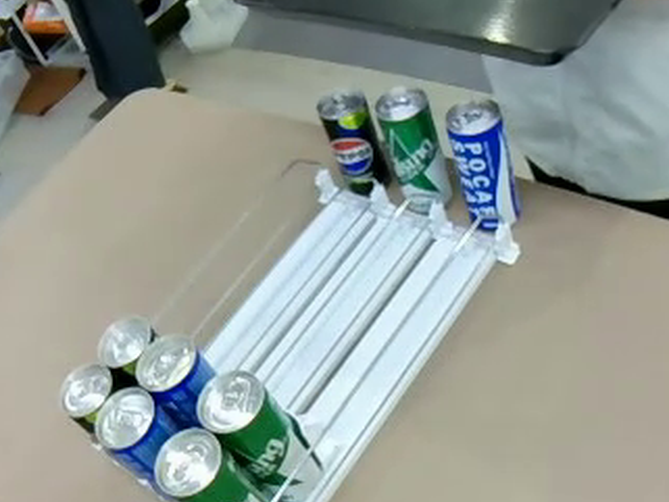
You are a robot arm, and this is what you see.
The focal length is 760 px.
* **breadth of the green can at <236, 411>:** 0.048 metres
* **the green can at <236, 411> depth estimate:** 0.520 metres
